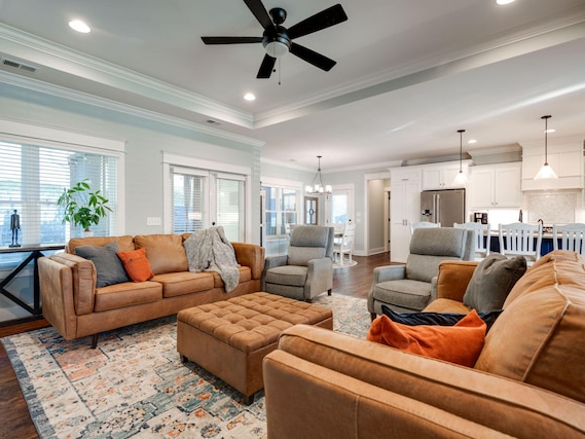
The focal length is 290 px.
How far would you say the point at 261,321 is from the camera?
6.82ft

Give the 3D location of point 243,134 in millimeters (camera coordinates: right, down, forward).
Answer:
(-871, -1509, 5135)

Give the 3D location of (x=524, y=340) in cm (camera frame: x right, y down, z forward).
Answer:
(57, 30, 71)

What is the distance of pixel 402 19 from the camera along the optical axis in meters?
2.44

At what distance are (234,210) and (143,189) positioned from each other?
5.53 feet

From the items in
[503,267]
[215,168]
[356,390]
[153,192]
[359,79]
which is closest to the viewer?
[356,390]

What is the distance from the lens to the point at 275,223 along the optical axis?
7.66m

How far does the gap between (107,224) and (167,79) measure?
2.01 m

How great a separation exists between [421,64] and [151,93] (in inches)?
125

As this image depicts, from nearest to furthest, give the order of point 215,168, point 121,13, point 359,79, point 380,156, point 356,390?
1. point 356,390
2. point 121,13
3. point 359,79
4. point 215,168
5. point 380,156

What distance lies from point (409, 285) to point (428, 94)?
2271 millimetres

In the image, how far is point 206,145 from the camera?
4846 millimetres

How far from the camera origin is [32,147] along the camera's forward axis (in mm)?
3234

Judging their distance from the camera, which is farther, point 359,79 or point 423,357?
point 359,79

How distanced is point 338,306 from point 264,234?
3896mm

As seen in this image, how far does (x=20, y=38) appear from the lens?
106 inches

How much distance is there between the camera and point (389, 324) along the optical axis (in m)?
0.90

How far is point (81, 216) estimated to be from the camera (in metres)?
3.32

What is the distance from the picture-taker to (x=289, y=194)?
26.6 ft

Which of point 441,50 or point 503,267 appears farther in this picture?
point 441,50

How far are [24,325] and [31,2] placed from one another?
3066 millimetres

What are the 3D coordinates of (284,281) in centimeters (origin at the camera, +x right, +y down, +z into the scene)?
(-11, 80, 377)

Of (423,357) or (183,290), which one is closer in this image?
(423,357)
